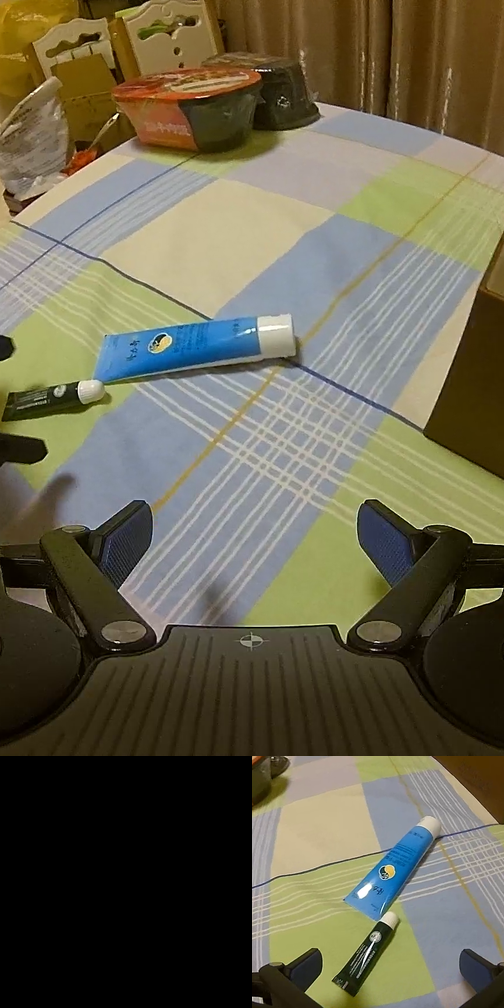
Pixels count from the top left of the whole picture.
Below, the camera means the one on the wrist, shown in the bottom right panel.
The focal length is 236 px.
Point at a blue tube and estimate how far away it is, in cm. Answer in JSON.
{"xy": [396, 868], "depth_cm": 24.5}
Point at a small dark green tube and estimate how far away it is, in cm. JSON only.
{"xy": [366, 958], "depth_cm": 19.6}
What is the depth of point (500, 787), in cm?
26.2
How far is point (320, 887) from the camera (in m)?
0.257
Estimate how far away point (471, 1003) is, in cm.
6.9
